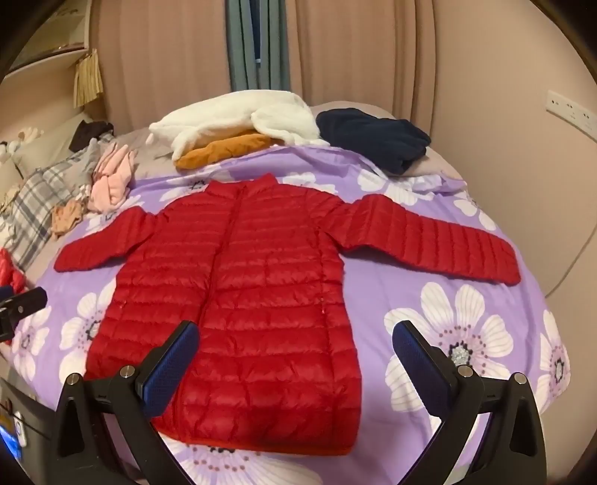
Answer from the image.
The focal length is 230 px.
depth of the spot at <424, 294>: 333 mm.
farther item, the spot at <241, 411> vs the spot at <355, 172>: The spot at <355, 172>.
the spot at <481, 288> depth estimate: 321 mm.
